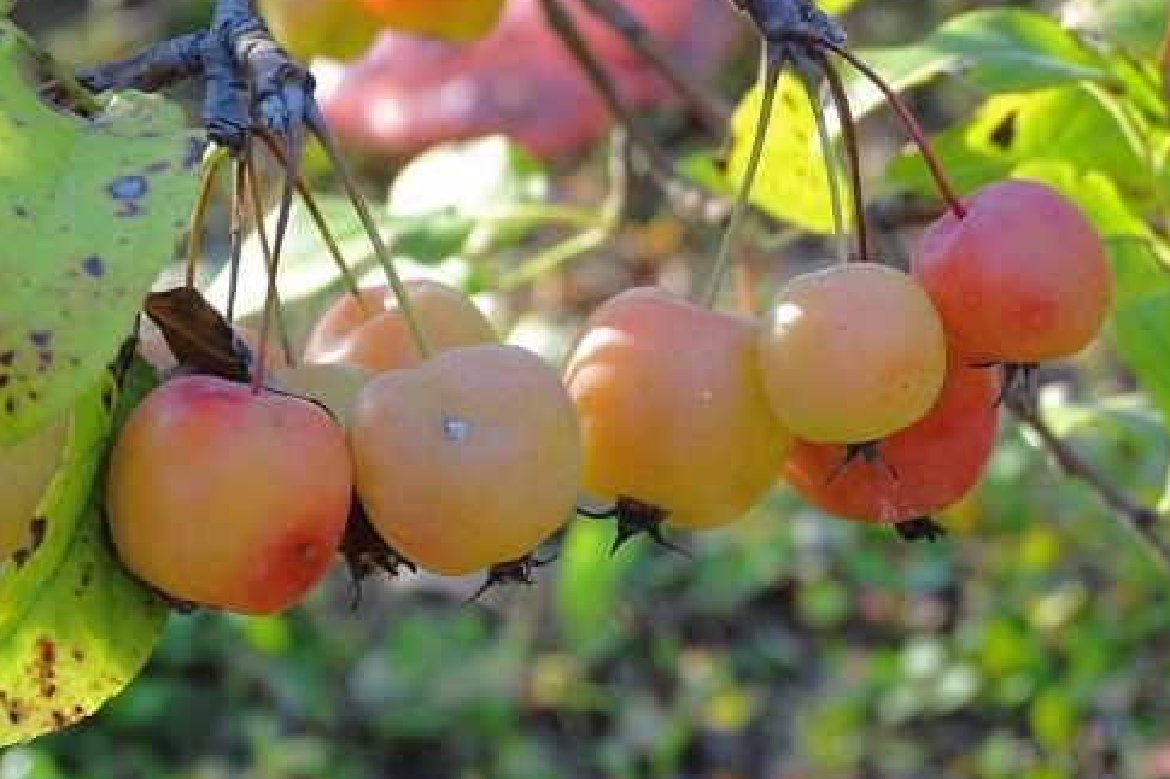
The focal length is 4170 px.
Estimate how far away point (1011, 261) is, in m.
0.49
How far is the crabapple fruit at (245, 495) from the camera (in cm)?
46.0
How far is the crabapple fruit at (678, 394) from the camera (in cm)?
49.0
